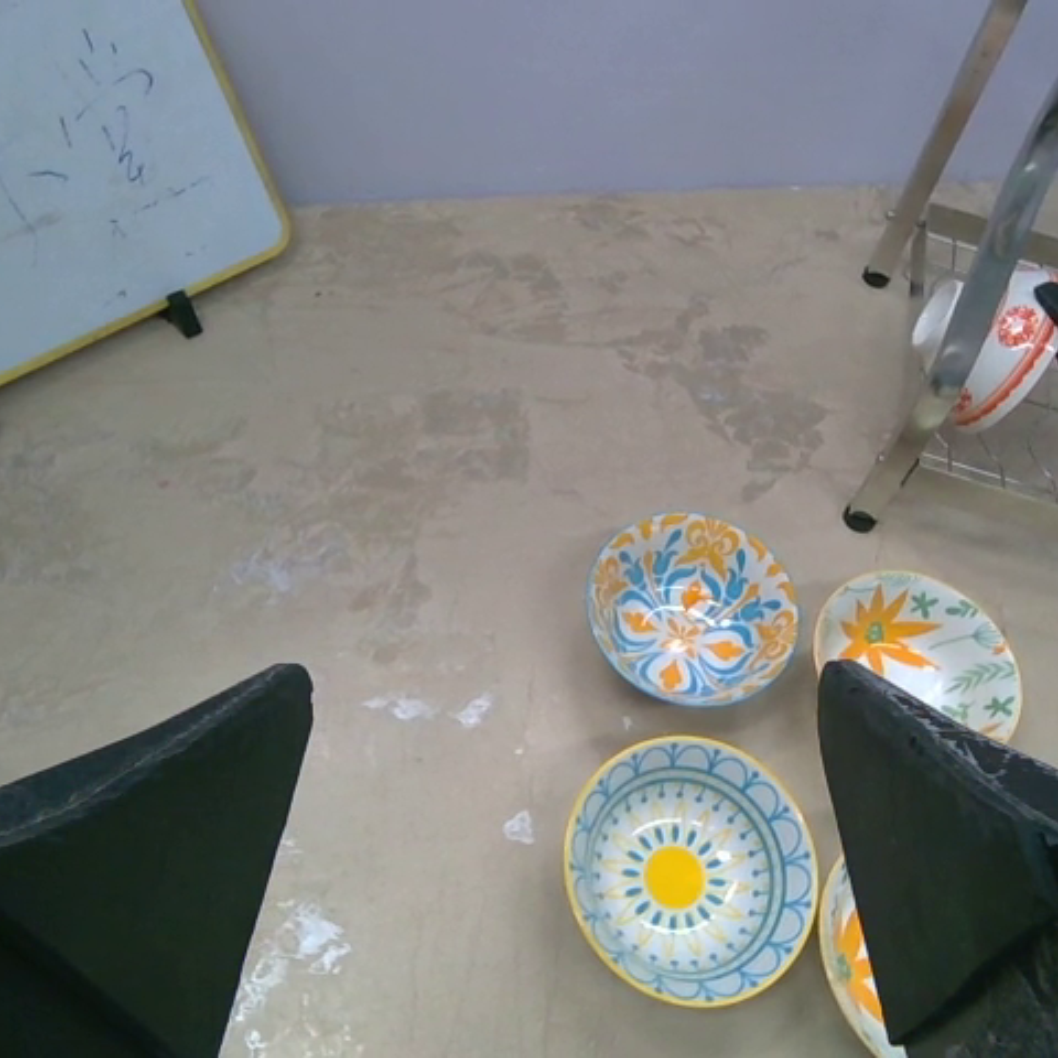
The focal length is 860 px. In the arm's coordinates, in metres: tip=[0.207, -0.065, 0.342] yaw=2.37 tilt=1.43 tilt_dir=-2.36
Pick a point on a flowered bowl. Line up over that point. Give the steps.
Flowered bowl: at (691, 854)
Going straight down, the gripper lands at: (509, 961)
Error right in the image ≈ 0.091 m
Error up in the image ≈ 0.050 m
Image right, in the arm's axes = (cos(yaw), sin(yaw)) = (cos(2.37), sin(2.37)) = (-0.717, 0.697)
Image up, in the arm's axes = (-sin(yaw), cos(yaw)) = (-0.697, -0.717)
Move = error right · image right + error up · image up = 0.091 · (-0.717, 0.697) + 0.050 · (-0.697, -0.717) = (-0.100, 0.028) m
Target = tip + move = (0.207, -0.065) + (-0.100, 0.028) = (0.107, -0.037) m
Length of the move = √((-0.100)² + 0.028²) = 0.104 m
Already lined up (within 0.02 m)? 0.104 ≥ 0.02, so no
